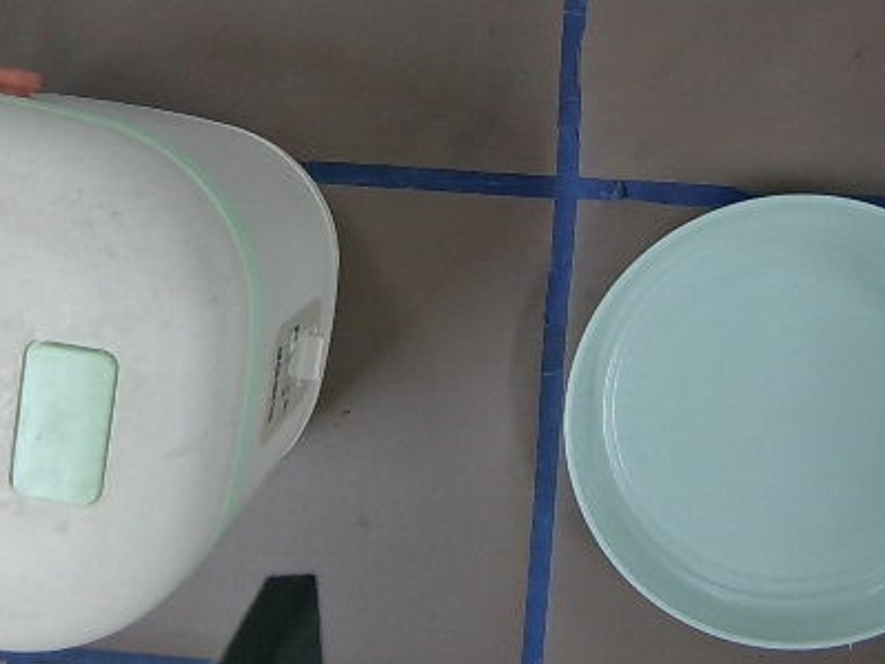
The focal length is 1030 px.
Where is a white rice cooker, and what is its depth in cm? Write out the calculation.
Pixel: (85, 285)
Opposite edges: (86, 101), (86, 640)
Span in pixels = 640 - 101 = 539 px
True span: about 16.1 cm
Distance from the camera = focal length * true span / span in pixels = 1030 * 16.1 / 539 = 30.8 cm
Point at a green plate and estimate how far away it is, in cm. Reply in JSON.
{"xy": [799, 400], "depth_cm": 45.9}
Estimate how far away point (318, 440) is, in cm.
47.6
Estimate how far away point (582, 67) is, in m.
0.456
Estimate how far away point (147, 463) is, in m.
0.290
